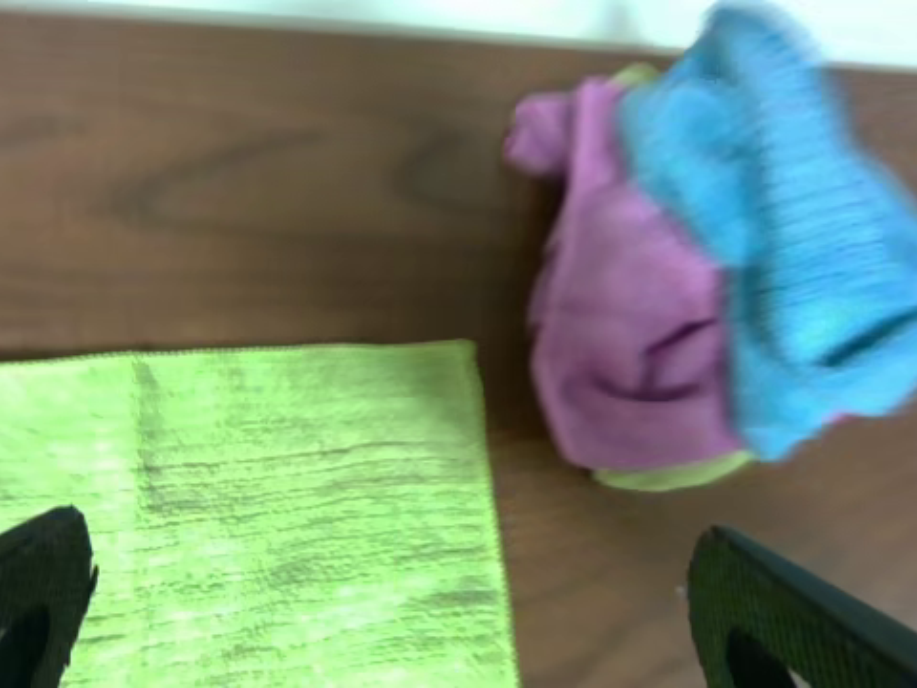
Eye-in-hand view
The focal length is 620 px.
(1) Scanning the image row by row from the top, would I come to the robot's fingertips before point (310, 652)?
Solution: Yes
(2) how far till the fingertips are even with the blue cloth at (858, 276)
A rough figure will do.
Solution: 147 mm
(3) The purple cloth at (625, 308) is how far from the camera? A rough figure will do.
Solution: 267 mm
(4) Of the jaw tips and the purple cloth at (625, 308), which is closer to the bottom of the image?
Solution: The jaw tips
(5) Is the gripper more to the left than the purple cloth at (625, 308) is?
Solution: Yes
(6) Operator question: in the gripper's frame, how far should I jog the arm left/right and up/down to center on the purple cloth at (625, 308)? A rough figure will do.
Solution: Right 101 mm; down 27 mm
